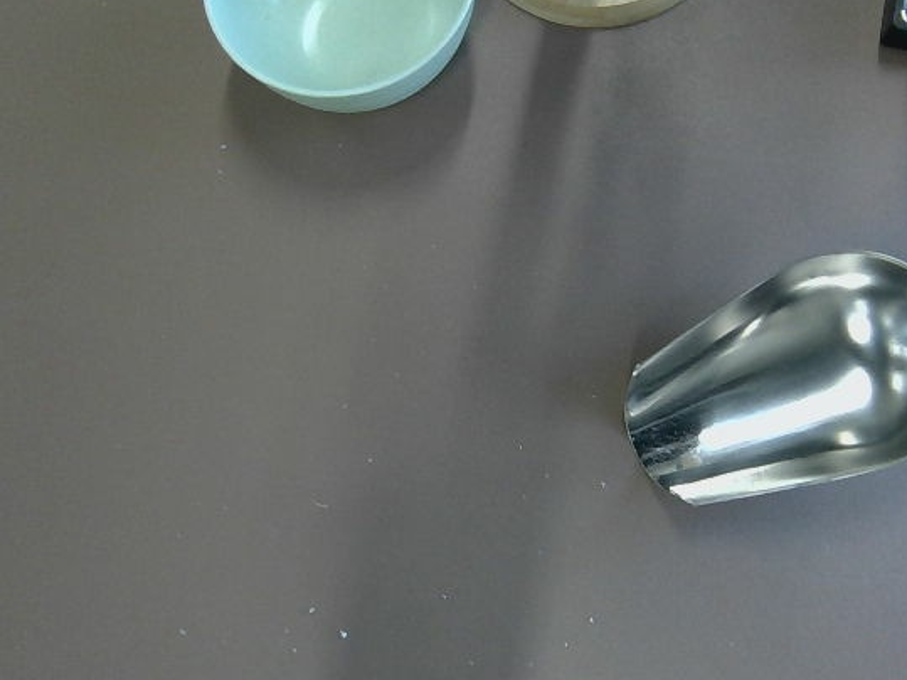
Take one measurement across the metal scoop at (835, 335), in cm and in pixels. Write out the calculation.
Physical size ≈ 9.9 cm
Edge pixels: (820, 256), (863, 472)
Size in the image = sqrt((863 - 820)^2 + (472 - 256)^2) = 220 px
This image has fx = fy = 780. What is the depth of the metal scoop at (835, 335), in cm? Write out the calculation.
Distance = focal length * physical size / size in the image = 780 * 9.9 / 220 = 35.1 cm
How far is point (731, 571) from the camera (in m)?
0.36
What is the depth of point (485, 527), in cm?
37.6
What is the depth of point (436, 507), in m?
0.38
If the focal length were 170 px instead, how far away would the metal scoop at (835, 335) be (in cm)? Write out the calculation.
Distance = focal length * physical size / size in the image = 170 * 9.9 / 220 = 7.7 cm
